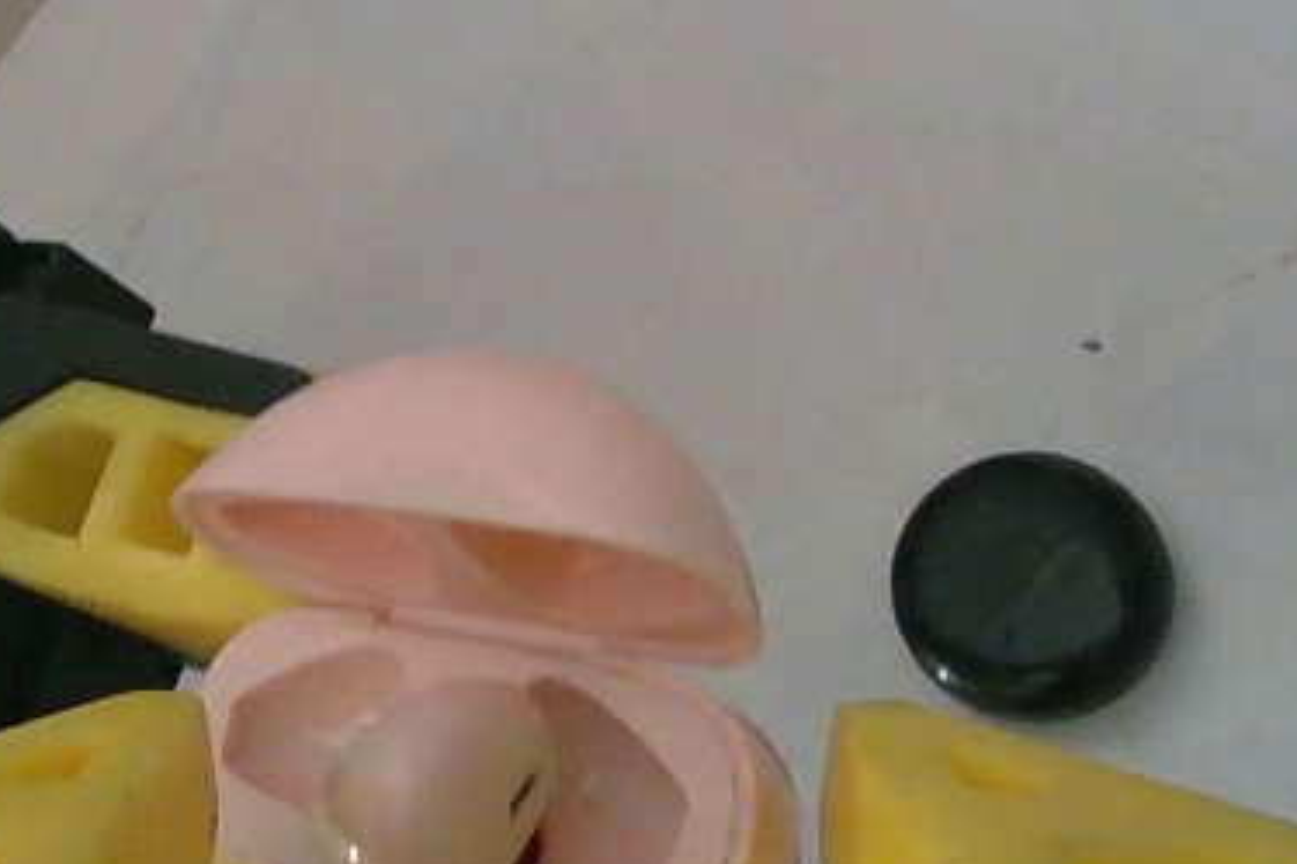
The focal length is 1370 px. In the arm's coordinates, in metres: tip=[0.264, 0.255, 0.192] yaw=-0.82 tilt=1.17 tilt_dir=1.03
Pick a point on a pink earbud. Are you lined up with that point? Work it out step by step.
Pink earbud: at (431, 806)
Going straight down, the gripper lands at: (519, 761)
Offset right in the picture ~ -0.003 m
Offset up in the picture ~ -0.004 m
Picture right, in the arm's axes = (cos(yaw), sin(yaw)) = (cos(-0.82), sin(-0.82)) = (0.682, -0.731)
Picture up, in the arm's axes = (-sin(yaw), cos(yaw)) = (0.731, 0.682)
Move = offset right * picture right + offset up * picture up = -0.003 * (0.682, -0.731) + (-0.004) * (0.731, 0.682) = (-0.005, -0.001) m
Target = tip + move = (0.264, 0.255) + (-0.005, -0.001) = (0.259, 0.254) m
Distance to move = sqrt((-0.005)**2 + (-0.001)**2) = 0.005 m
Lined up (within 0.02 m)? 0.005 < 0.02, so yes
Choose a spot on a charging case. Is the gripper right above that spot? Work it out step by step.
Charging case: at (664, 848)
Going straight down, the gripper lands at: (519, 761)
Offset right in the picture ~ 0.007 m
Offset up in the picture ~ -0.005 m
Picture right, in the arm's axes = (cos(yaw), sin(yaw)) = (cos(-0.82), sin(-0.82)) = (0.682, -0.731)
Picture up, in the arm's axes = (-sin(yaw), cos(yaw)) = (0.731, 0.682)
Move = offset right * picture right + offset up * picture up = 0.007 * (0.682, -0.731) + (-0.005) * (0.731, 0.682) = (0.001, -0.009) m
Target = tip + move = (0.264, 0.255) + (0.001, -0.009) = (0.265, 0.246) m
Distance to move = sqrt(0.001**2 + (-0.009)**2) = 0.009 m
Lined up (within 0.02 m)? 0.009 < 0.02, so yes
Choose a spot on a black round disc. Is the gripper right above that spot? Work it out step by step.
Black round disc: at (1035, 581)
Going straight down, the gripper lands at: (519, 761)
Offset right in the picture ~ 0.004 m
Offset up in the picture ~ 0.070 m
Picture right, in the arm's axes = (cos(yaw), sin(yaw)) = (cos(-0.82), sin(-0.82)) = (0.682, -0.731)
Picture up, in the arm's axes = (-sin(yaw), cos(yaw)) = (0.731, 0.682)
Move = offset right * picture right + offset up * picture up = 0.004 * (0.682, -0.731) + 0.070 * (0.731, 0.682) = (0.054, 0.045) m
Target = tip + move = (0.264, 0.255) + (0.054, 0.045) = (0.318, 0.300) m
Distance to move = sqrt(0.054**2 + 0.045**2) = 0.070 m
Lined up (within 0.02 m)? 0.070 >= 0.02, so no
